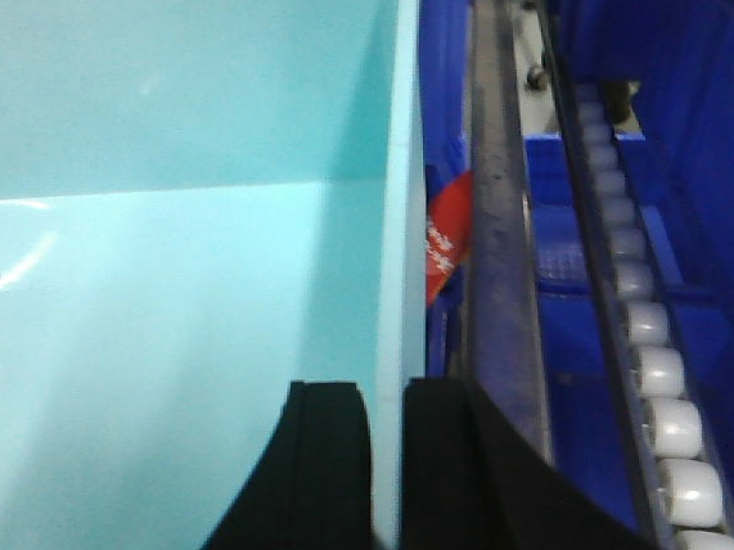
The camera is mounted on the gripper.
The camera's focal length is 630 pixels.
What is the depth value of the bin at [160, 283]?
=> About 237 mm
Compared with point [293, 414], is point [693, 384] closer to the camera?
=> No
